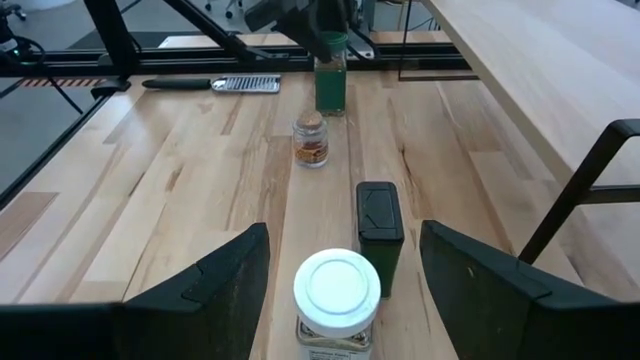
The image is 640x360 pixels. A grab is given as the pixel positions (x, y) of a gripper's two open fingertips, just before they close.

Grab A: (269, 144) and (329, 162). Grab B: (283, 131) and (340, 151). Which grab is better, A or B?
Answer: B

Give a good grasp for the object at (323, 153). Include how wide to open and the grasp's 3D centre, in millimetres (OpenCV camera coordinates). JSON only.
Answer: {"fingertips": [[285, 142], [335, 139]], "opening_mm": 59, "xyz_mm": [-9, -46, 382]}

